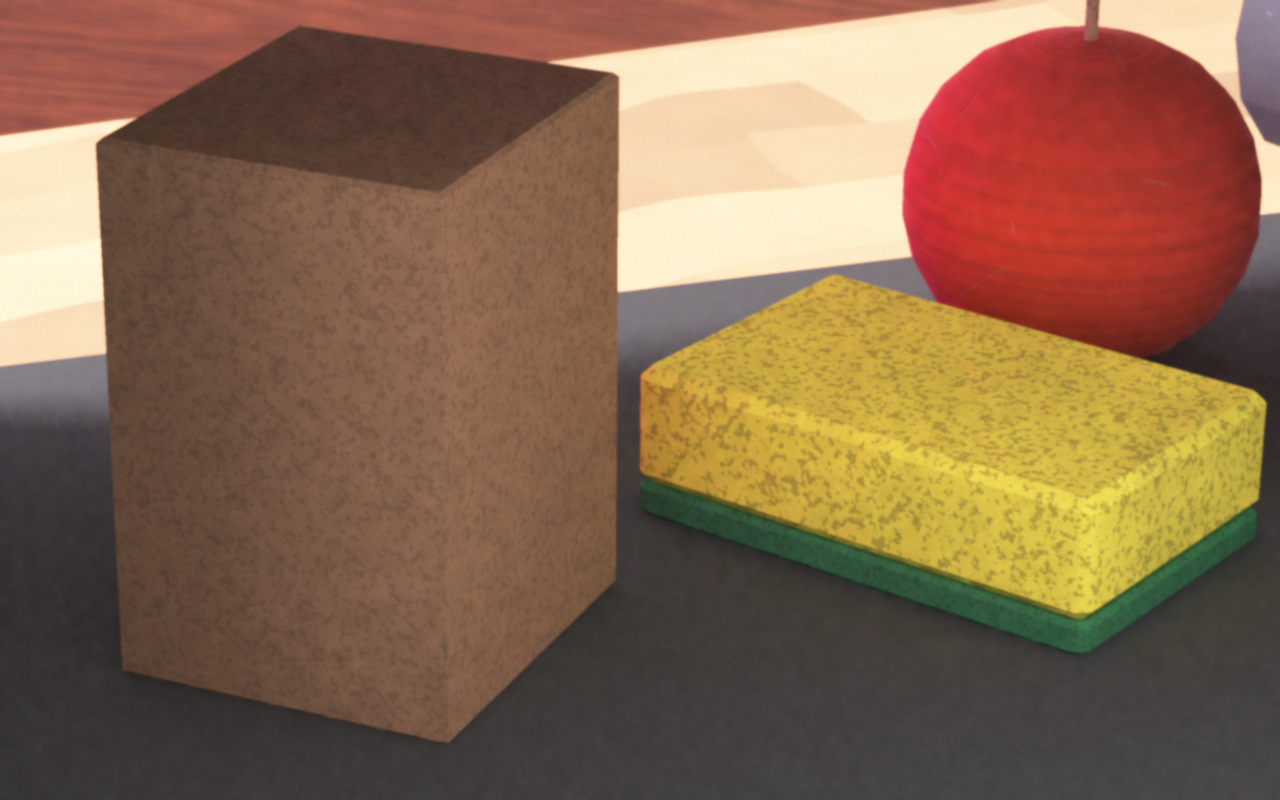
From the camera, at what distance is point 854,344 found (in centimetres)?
63.6

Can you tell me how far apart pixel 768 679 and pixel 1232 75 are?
871 mm

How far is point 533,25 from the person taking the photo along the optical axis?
358.2 cm

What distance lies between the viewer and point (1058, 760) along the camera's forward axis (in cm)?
55.7

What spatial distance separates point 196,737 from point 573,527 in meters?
0.071

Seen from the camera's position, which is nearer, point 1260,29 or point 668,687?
point 668,687

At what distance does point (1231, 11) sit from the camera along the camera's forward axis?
1.486 metres

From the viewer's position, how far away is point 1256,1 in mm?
1000

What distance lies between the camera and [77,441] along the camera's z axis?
2.174 ft

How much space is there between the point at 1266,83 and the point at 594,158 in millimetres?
470

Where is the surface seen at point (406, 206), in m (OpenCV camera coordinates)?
(-0.033, -0.028, 0.527)

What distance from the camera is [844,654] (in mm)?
589

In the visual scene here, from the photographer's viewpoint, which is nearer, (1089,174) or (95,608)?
(95,608)

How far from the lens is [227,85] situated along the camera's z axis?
0.568m

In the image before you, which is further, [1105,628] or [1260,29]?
[1260,29]

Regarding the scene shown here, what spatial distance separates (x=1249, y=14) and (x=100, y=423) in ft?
1.435

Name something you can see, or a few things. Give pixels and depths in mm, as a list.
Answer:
- box (362, 374): 541 mm

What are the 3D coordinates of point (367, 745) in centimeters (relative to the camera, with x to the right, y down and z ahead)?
(-4.1, 5.2, 56.0)
